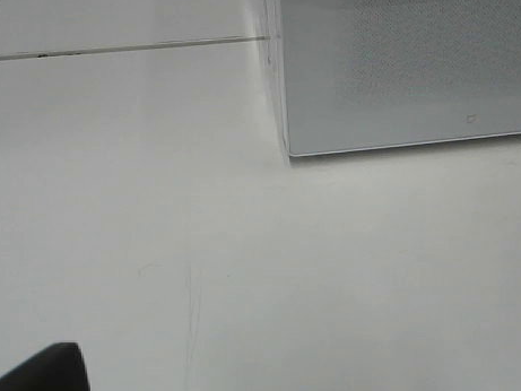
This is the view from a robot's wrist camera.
Query: i need the depth for the microwave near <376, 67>
(A) 45.6 cm
(B) 31.5 cm
Result: A
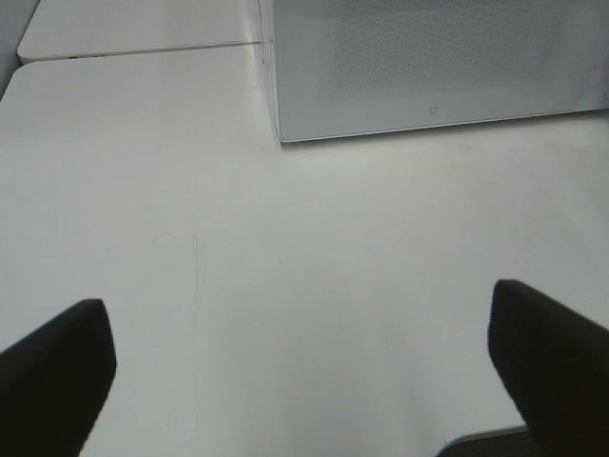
Query: i need the depth for the microwave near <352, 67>
(A) 45.6 cm
(B) 26.7 cm
(C) 77.7 cm
(D) 15.7 cm
Result: A
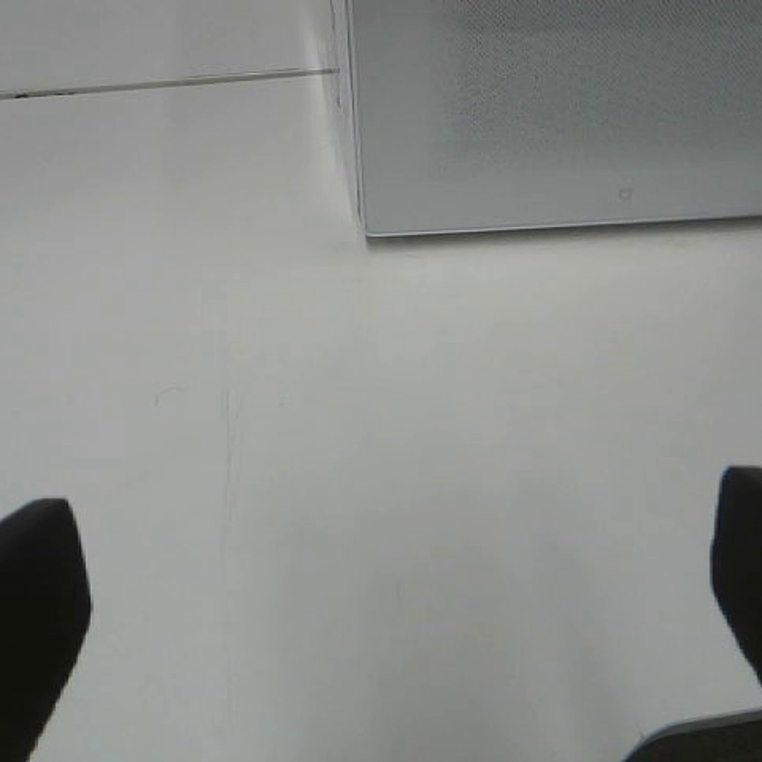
Query: i need the depth for the microwave near <491, 115>
(A) 151.3 cm
(B) 83.3 cm
(C) 274.6 cm
(D) 45.9 cm
Result: D
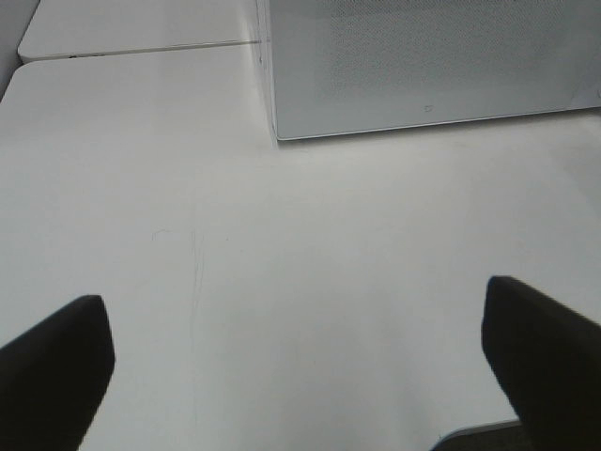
Query: i need the depth for the microwave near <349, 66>
(A) 27.4 cm
(B) 45.6 cm
Result: B
